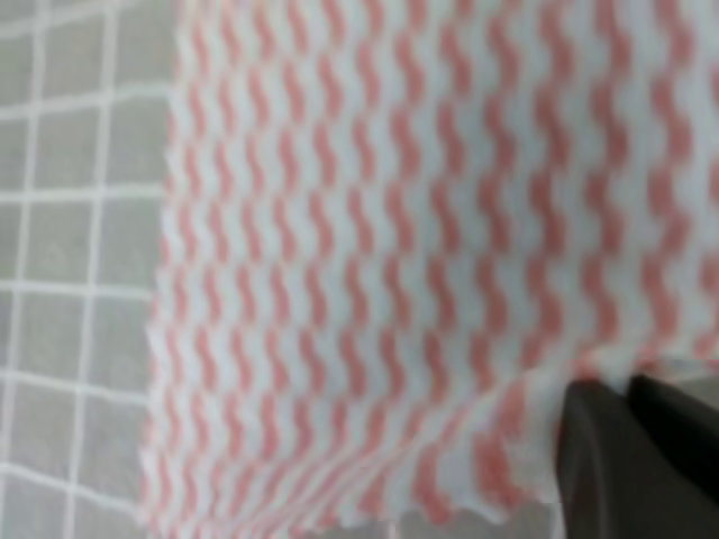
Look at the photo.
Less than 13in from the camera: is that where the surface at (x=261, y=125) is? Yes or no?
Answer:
Yes.
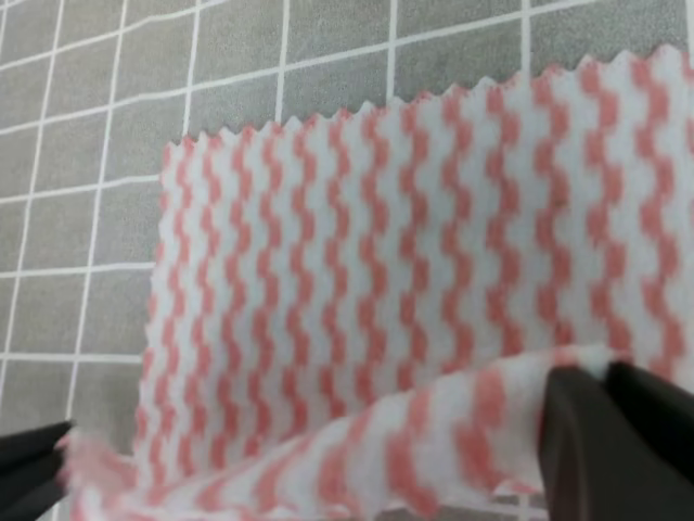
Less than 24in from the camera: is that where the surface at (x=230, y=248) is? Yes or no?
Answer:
Yes.
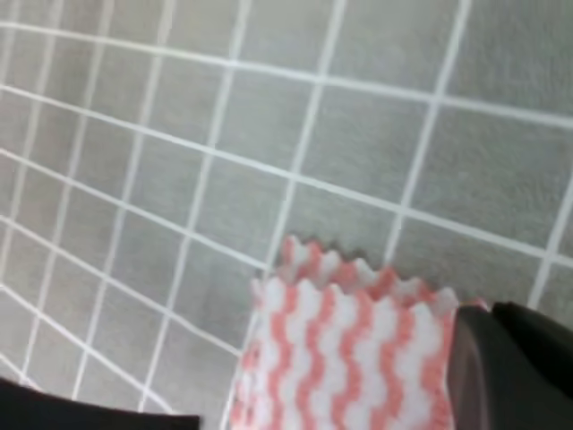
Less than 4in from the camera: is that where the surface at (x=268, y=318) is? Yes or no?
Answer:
No.
